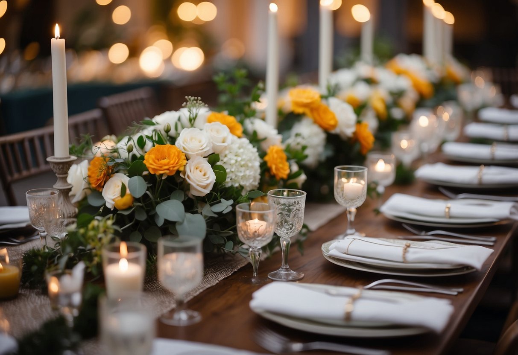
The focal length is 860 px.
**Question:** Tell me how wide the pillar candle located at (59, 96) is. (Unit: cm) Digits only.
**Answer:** 2

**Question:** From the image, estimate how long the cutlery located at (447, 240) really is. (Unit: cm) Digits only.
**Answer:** 18

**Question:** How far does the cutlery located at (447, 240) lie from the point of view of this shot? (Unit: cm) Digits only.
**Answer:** 160

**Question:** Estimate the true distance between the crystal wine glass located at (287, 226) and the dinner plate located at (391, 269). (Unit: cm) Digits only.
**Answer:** 18

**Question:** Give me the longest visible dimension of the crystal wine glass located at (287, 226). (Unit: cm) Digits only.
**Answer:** 15

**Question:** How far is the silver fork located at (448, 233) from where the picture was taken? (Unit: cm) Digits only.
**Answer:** 162

